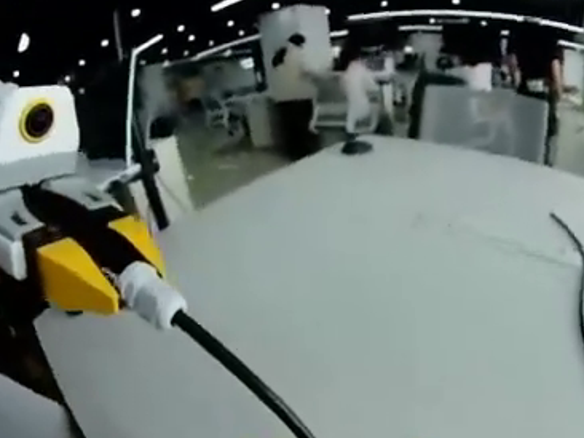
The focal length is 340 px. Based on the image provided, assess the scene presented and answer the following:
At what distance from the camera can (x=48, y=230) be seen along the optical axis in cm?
14.7

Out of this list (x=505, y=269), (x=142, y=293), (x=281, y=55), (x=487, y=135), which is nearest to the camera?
(x=142, y=293)

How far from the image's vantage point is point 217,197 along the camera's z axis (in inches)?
116.63

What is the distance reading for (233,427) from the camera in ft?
0.84

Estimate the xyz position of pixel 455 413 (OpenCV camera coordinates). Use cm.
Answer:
(14.1, 16.3, 23.1)

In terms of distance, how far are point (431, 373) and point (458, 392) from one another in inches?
1.35

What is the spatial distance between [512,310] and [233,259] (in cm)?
40.7

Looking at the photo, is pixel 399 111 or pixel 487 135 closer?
pixel 487 135

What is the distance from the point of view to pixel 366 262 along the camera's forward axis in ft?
1.52

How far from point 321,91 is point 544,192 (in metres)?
2.51

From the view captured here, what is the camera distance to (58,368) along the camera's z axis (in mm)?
346

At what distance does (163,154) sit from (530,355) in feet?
6.58

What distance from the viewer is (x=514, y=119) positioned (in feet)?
2.96

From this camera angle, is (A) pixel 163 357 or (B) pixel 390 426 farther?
(A) pixel 163 357

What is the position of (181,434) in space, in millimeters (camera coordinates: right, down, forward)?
(-109, 190, 253)

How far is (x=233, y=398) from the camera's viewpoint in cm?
28.6

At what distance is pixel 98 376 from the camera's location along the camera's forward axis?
330 millimetres

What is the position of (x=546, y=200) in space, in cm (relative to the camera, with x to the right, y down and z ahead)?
(56.1, -7.1, 60.3)

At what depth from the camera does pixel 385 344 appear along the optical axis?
1.058 ft

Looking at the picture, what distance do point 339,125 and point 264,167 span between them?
997 millimetres

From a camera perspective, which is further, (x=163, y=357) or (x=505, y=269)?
(x=505, y=269)

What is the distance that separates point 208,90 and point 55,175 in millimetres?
5468

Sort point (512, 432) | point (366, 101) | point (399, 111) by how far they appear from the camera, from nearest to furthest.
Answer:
point (512, 432) < point (366, 101) < point (399, 111)
